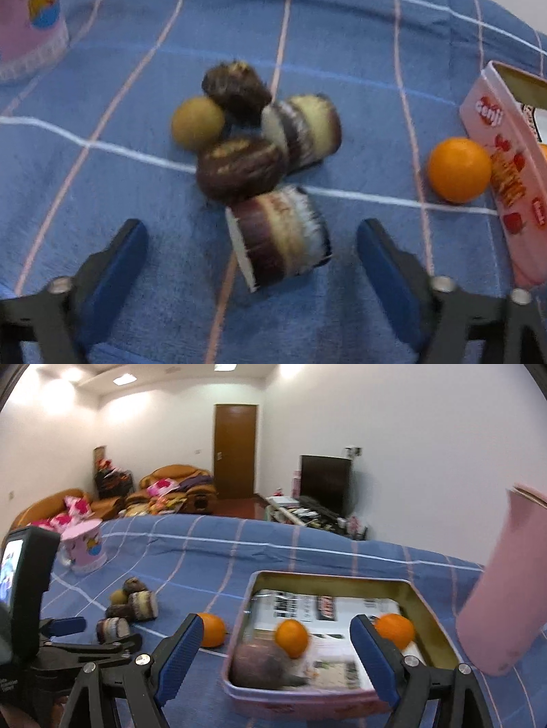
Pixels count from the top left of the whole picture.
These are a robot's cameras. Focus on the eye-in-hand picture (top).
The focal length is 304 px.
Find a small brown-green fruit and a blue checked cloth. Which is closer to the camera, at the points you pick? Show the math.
Small brown-green fruit: at (196, 121), depth ≈ 14.3 cm
Blue checked cloth: at (309, 12), depth ≈ 22.2 cm
Comparison: 14.3 < 22.2
Closer to the camera: small brown-green fruit
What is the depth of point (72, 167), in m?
0.140
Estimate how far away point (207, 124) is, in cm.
14.3
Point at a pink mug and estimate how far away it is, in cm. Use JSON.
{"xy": [13, 22], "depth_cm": 15.8}
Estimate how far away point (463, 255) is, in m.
0.119
